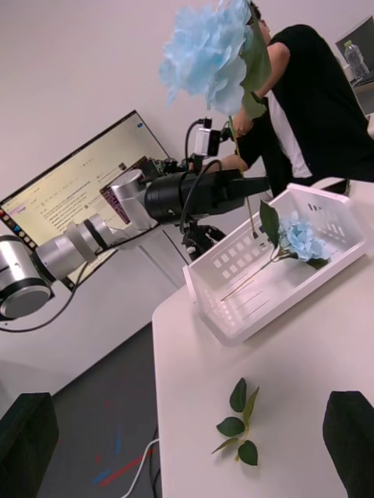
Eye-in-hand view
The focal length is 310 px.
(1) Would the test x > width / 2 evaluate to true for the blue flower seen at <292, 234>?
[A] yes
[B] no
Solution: [A]
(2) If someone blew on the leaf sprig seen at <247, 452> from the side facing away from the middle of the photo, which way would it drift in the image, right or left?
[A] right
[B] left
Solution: [B]
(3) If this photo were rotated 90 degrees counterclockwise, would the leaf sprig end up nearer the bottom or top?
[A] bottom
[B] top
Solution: [B]
